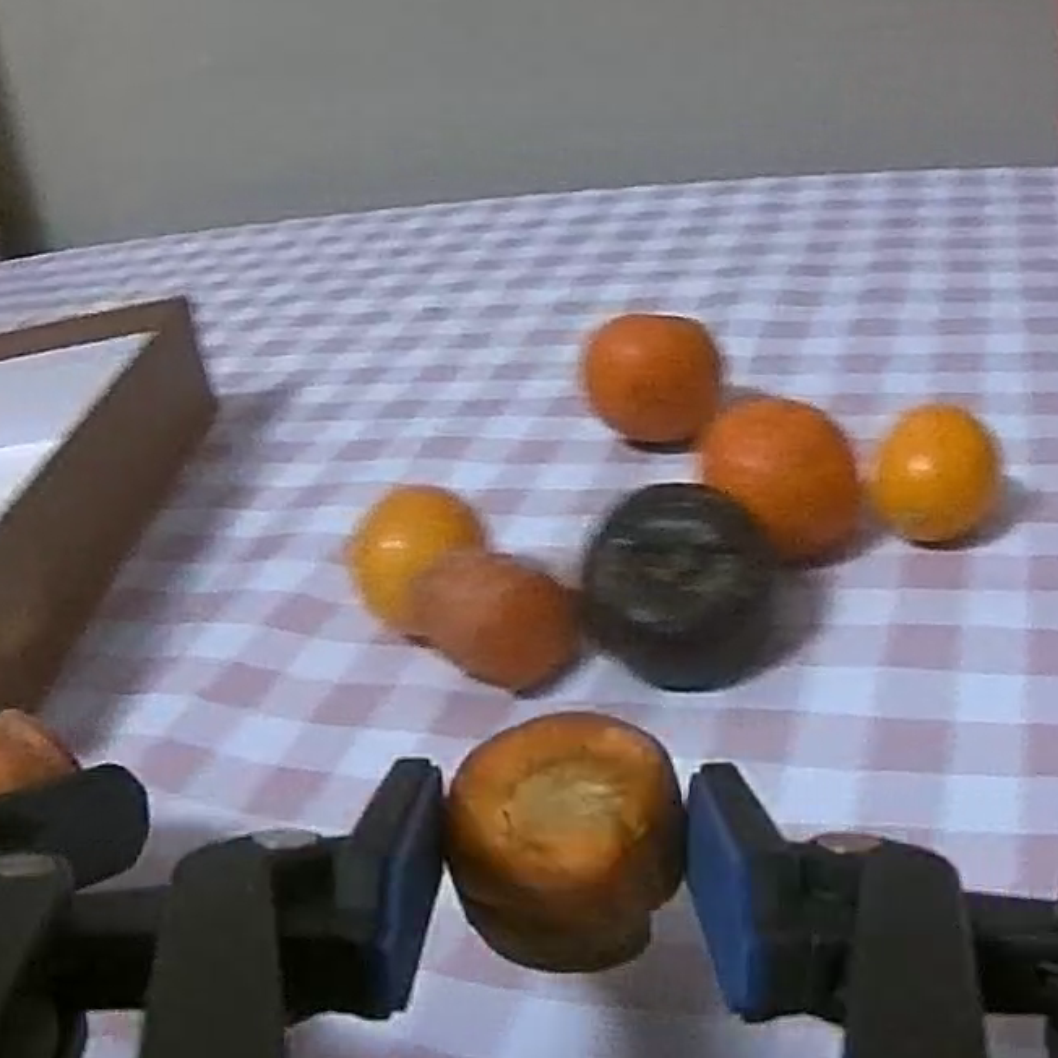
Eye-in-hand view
Question: To move the orange at 779,461 to the centre of the picture, should it be slid right or left? Format: JSON
Answer: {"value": "left"}

Question: If the robot kept only the right half of the image, would the orange at 779,461 still be visible? Format: JSON
Answer: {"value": "yes"}

